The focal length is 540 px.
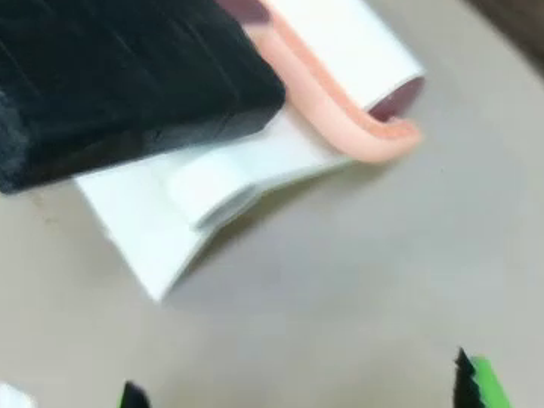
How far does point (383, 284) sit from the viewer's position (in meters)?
0.239

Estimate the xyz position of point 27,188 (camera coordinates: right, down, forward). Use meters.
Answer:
(-0.049, -0.004, 0.101)

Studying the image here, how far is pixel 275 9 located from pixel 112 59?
97 millimetres

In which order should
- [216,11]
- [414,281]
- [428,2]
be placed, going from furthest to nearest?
[428,2], [414,281], [216,11]

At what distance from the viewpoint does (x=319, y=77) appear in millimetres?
185

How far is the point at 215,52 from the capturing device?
5.66 inches

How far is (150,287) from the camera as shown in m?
0.242

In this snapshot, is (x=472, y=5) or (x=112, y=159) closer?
(x=112, y=159)

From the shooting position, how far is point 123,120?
10.9 centimetres

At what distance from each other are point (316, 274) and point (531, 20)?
166 millimetres

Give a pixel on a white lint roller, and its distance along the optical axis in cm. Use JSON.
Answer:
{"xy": [316, 17], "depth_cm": 19.5}

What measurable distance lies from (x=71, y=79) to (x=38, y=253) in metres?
0.173

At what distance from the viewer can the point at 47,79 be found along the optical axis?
102 millimetres

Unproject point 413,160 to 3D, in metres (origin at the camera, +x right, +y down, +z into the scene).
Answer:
(0.065, -0.021, 0.247)

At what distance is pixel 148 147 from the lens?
0.124 metres

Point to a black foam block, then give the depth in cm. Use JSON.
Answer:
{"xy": [89, 50], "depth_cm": 11.4}

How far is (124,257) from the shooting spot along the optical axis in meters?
0.249

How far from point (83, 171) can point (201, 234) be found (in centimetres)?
8.4

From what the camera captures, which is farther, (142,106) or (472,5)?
(472,5)
